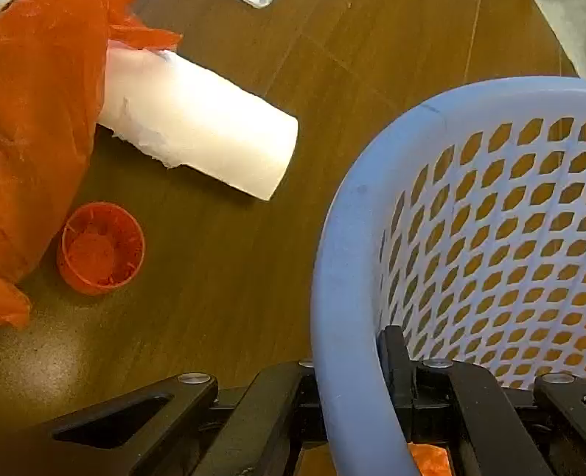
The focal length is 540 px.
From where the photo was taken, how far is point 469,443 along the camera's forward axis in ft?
0.22

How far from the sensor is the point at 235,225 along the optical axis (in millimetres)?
264

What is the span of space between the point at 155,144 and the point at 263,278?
82 mm

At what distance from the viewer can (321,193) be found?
297mm

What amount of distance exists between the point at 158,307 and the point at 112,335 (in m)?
0.03

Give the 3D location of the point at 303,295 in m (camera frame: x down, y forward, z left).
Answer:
(0.029, 0.274, -0.005)

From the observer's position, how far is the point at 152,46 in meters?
0.22

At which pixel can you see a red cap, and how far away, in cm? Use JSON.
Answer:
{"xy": [99, 246], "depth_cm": 22.1}

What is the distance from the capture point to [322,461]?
254mm

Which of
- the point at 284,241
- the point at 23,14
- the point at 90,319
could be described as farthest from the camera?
the point at 284,241

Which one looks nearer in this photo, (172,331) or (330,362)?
(330,362)

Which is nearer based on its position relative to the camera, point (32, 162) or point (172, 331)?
point (32, 162)

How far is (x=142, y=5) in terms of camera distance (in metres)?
0.26

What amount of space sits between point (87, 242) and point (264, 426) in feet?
0.55

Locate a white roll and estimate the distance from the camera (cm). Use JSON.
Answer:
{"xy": [201, 132], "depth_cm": 24.2}

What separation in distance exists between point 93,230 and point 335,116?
0.16 m

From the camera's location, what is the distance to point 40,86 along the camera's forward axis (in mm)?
165

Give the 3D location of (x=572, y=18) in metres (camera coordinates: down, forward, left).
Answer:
(-0.275, 0.580, -0.346)

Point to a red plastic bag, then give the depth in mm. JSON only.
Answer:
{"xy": [2, 146], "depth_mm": 157}

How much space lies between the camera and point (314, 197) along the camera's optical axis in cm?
29.3
